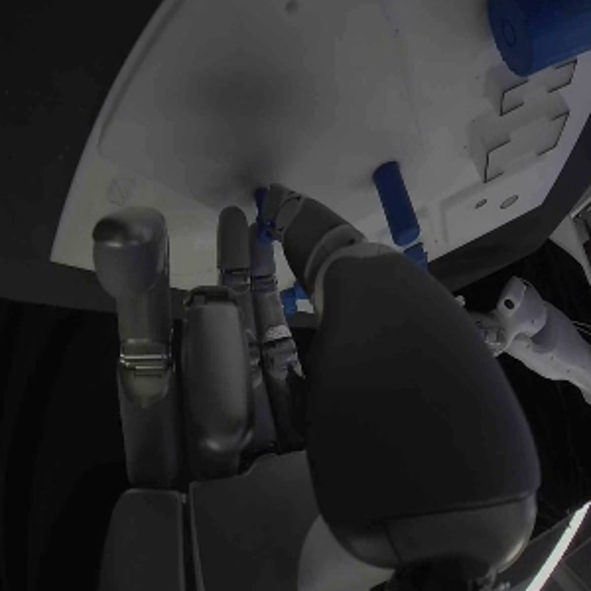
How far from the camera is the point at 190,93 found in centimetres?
7.7

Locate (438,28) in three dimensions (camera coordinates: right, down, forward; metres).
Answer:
(0.058, -0.091, 0.079)

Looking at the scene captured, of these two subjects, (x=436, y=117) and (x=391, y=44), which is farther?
(x=436, y=117)

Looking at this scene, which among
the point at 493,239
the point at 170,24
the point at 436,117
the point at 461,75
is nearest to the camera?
the point at 170,24

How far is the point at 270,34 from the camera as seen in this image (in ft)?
0.219

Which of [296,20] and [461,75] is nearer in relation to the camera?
[296,20]

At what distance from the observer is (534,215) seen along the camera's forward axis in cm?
30.7

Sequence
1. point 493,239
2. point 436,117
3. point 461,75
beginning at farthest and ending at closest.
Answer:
1. point 493,239
2. point 436,117
3. point 461,75

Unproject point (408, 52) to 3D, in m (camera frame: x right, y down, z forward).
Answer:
(0.047, -0.086, 0.090)

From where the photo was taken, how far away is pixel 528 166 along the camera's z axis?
169 mm

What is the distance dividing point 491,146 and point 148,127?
18.0cm

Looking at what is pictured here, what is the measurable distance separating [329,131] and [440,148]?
94mm

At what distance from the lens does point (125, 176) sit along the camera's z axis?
4.41 inches

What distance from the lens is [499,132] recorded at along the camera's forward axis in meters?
0.118

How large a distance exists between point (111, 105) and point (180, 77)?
0.118ft

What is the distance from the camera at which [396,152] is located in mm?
129

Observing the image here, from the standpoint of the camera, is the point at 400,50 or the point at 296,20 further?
the point at 400,50

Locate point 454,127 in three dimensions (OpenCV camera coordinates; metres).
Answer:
(0.097, -0.085, 0.133)

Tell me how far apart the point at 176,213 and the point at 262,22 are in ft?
0.352

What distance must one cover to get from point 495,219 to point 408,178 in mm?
221

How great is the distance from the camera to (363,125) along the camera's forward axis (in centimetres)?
10.9

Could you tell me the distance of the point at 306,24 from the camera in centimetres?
6.6

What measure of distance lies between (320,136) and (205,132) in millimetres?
49
